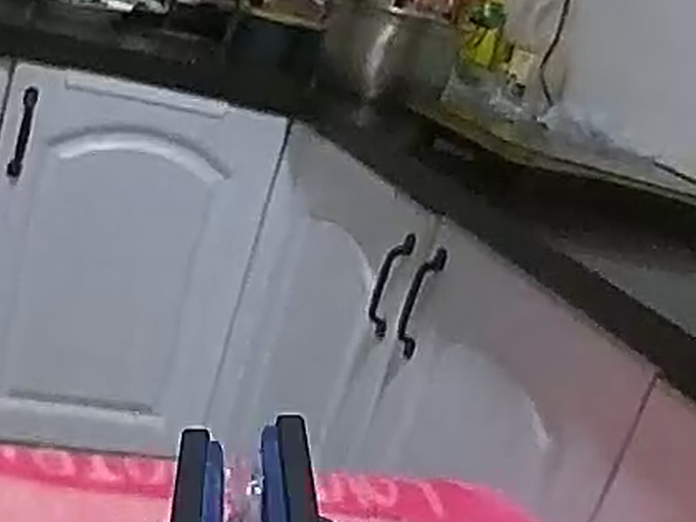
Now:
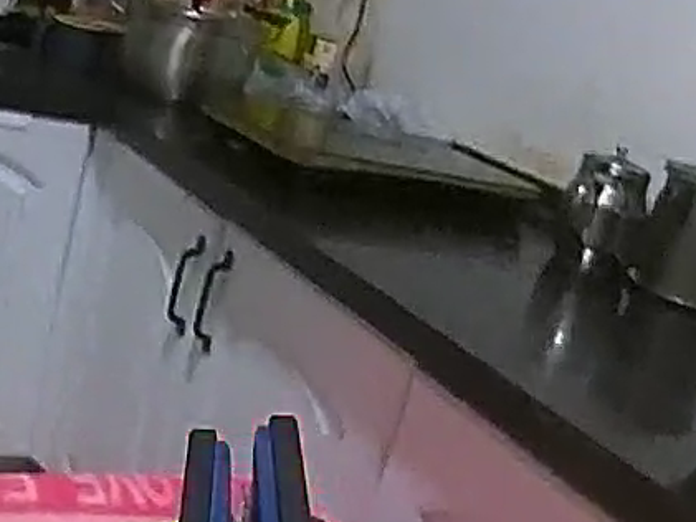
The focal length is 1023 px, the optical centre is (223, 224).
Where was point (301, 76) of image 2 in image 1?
[497, 85]
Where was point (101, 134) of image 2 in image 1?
[298, 128]
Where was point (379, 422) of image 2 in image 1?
[608, 434]
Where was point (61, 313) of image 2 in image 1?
[242, 312]
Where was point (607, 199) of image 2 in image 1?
out of view
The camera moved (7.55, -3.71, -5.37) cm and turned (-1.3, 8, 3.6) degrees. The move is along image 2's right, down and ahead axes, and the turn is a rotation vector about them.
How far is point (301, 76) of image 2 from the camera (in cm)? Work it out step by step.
In image 1: (497, 85)
Lens distortion: too large to triangulate
Estimated depth ≈ 180.2 cm
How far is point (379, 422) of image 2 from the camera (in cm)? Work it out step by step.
In image 1: (608, 434)
Lens distortion: too large to triangulate
Estimated depth ≈ 87.5 cm
